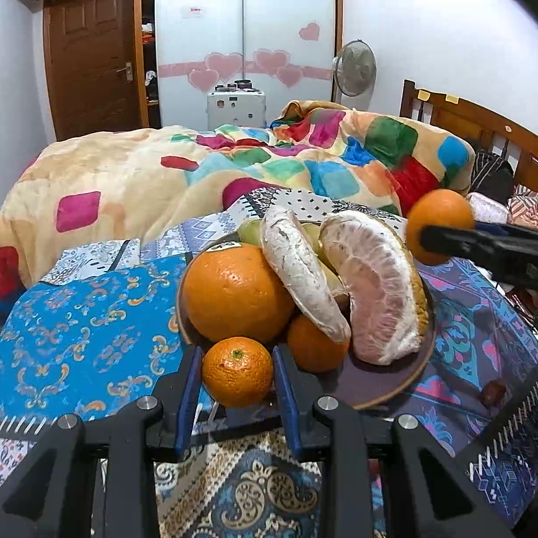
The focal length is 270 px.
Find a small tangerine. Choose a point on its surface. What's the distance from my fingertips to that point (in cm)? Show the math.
Where the fingertips would meet: at (238, 354), depth: about 13.1 cm
Small tangerine: at (237, 372), depth: about 10.6 cm
Ahead = object depth - fingertip depth = 10.6 - 13.1 = -2.5 cm
Right of the fingertips: about -0.1 cm
Down from the fingertips: about 0.1 cm
Distance = sqrt(ahead^2 + right^2 + down^2) = sqrt((-2.5)^2 + (-0.1)^2 + 0.1^2) = 2.5 cm
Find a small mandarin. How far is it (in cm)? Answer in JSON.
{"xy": [313, 347], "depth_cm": 13.8}
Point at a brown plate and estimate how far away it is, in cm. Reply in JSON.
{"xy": [383, 387], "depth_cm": 12.8}
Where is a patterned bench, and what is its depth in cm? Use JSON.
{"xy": [71, 317], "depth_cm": 19.6}
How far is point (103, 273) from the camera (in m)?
0.319
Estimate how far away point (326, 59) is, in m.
1.500
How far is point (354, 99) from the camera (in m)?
1.507
